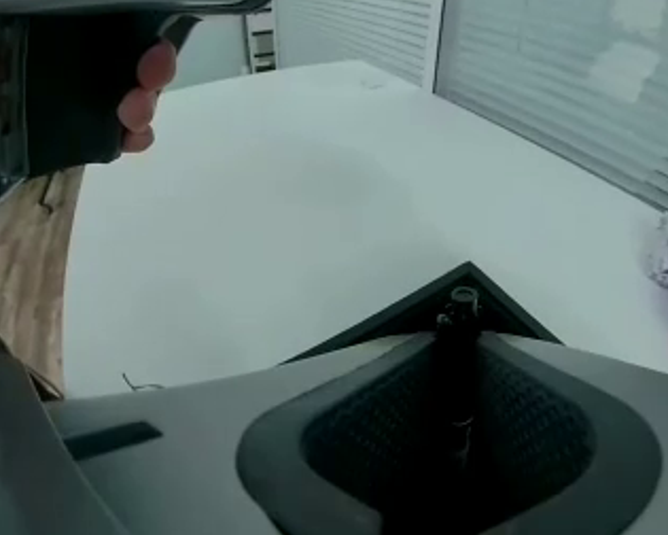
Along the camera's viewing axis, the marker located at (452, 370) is 109 millimetres out.
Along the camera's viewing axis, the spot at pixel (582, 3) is 226 millimetres out.
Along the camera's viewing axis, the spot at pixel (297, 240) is 327 millimetres out.
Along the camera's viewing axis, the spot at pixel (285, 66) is 1303 millimetres out.
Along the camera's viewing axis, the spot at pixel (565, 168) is 349 millimetres out.
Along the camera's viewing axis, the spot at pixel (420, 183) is 364 millimetres out.
